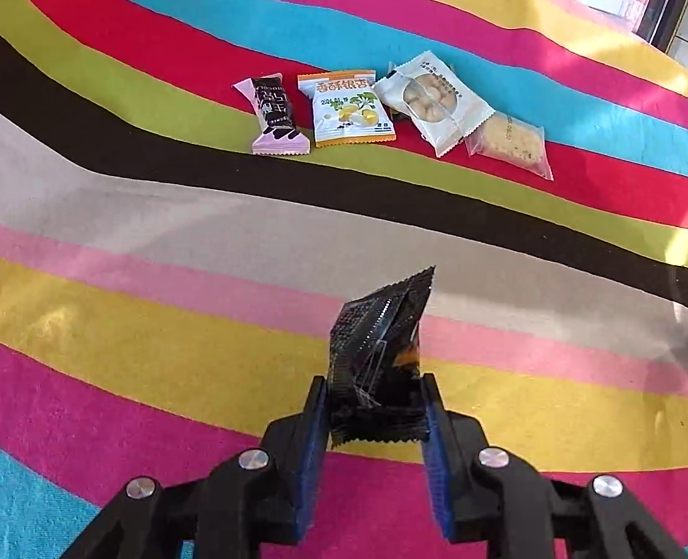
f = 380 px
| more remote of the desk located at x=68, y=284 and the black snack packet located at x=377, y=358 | desk |
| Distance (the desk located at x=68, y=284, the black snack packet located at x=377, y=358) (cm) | 15.3 |
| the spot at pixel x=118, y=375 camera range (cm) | 12.8 |
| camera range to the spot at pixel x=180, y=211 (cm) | 19.5 |
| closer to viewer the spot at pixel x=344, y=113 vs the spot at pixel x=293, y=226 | spot at pixel x=293, y=226 |
